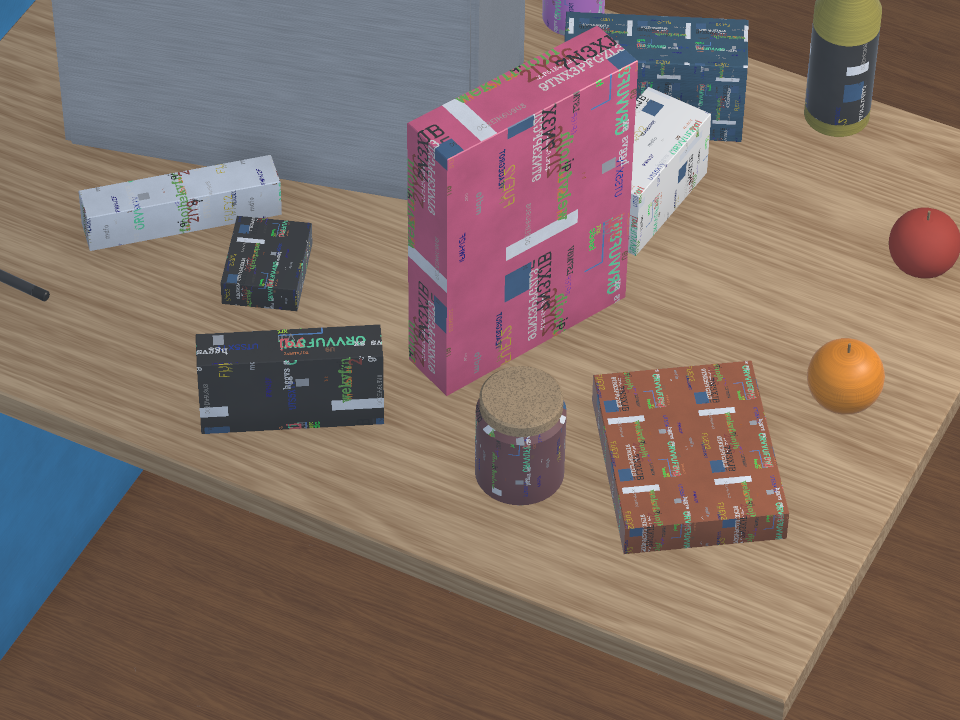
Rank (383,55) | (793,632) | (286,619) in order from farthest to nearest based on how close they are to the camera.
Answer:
(286,619) → (383,55) → (793,632)

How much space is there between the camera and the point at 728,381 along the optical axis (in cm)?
328.9

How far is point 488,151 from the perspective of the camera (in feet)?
10.286

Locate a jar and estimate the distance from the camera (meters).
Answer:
(520, 436), 3.167 meters

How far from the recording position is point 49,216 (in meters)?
3.470

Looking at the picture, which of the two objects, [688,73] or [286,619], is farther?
[286,619]

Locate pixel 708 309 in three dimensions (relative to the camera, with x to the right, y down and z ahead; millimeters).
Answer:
(208, -46, 3397)

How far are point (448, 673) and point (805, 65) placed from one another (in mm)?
1117

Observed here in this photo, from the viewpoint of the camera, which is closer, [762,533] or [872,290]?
[762,533]

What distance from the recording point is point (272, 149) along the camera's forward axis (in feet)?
11.420

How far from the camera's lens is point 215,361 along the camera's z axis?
3.226 m

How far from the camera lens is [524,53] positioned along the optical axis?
142.80 inches

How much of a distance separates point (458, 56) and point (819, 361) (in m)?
0.422

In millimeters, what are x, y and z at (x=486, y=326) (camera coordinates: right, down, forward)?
(6, -29, 3293)

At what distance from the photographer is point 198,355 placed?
3.231 metres

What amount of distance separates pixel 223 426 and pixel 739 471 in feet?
1.491

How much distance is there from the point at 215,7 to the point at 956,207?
28.16 inches

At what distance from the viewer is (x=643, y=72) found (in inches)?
137.26
